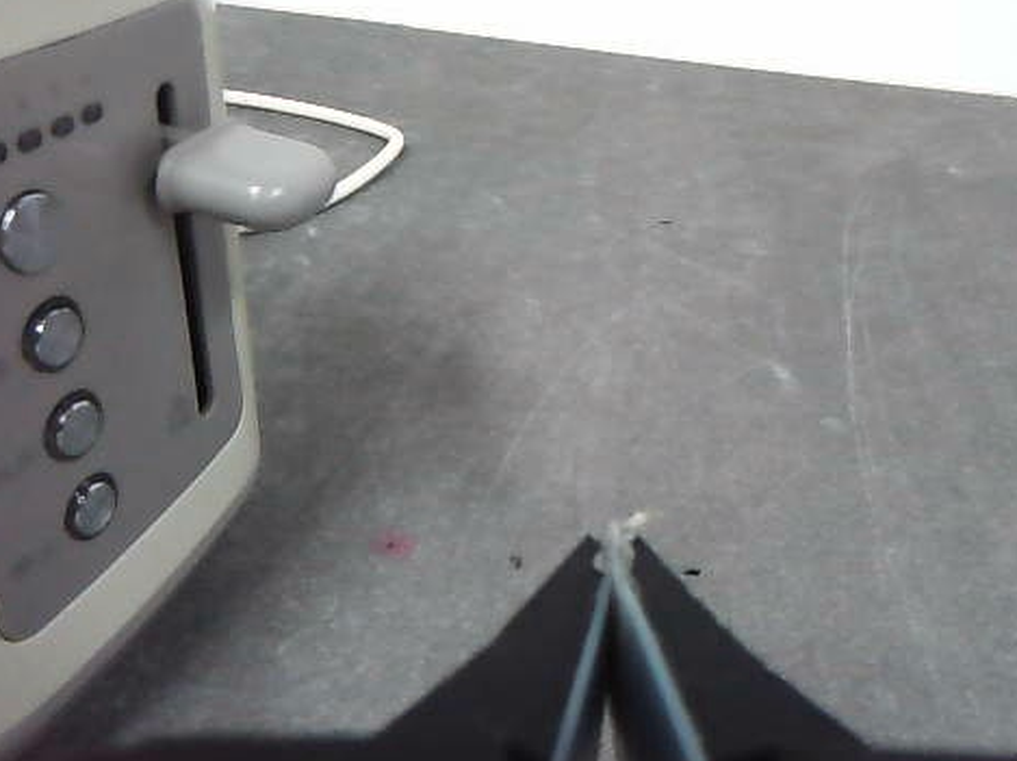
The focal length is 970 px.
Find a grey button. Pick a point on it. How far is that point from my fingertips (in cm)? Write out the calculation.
Where the fingertips would meet: at (628, 554), depth ≈ 13.4 cm
Grey button: at (31, 222), depth ≈ 16.8 cm
Forward = object depth − fingertip depth = 16.8 − 13.4 = 3.4 cm
Right of the fingertips ≈ -10.2 cm
Down from the fingertips ≈ -5.0 cm
Straight-line distance = √(forward² + right² + down²) = √(3.4² + (-10.2)² + (-5.0)²) = 11.9 cm
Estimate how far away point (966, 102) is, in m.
0.718
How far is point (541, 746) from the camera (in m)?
0.078
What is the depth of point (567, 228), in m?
0.472
